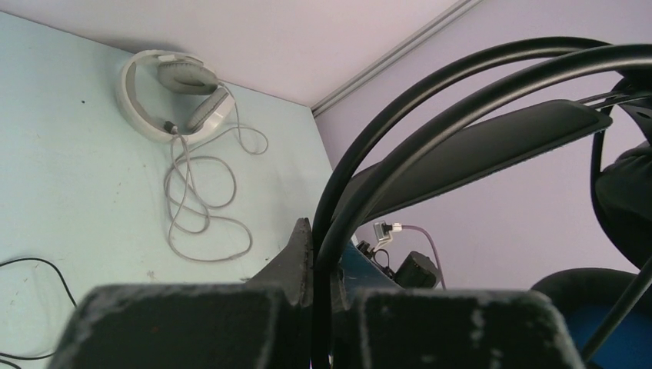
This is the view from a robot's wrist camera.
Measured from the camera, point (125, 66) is 56 centimeters away.
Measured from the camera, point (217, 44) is 71 centimeters away.
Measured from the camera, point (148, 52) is 59 centimeters away.
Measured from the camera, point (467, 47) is 86 centimeters away.
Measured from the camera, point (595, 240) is 71 centimeters away.
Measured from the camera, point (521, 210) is 79 centimeters away.
